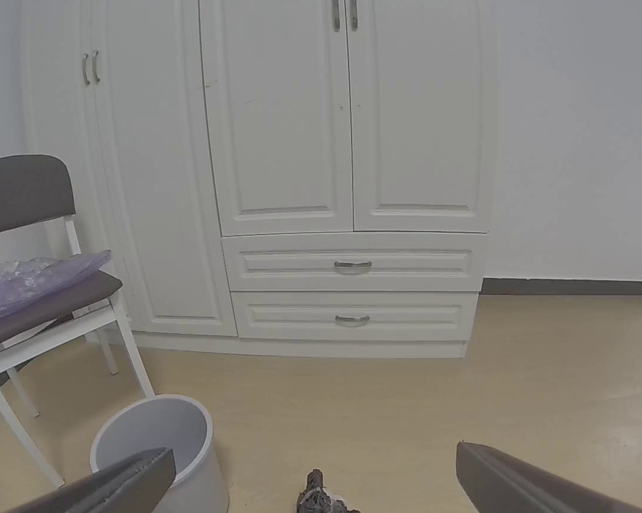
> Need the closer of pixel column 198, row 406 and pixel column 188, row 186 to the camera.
pixel column 198, row 406
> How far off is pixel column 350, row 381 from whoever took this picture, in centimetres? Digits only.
90.8
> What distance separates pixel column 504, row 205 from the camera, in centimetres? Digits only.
135.4
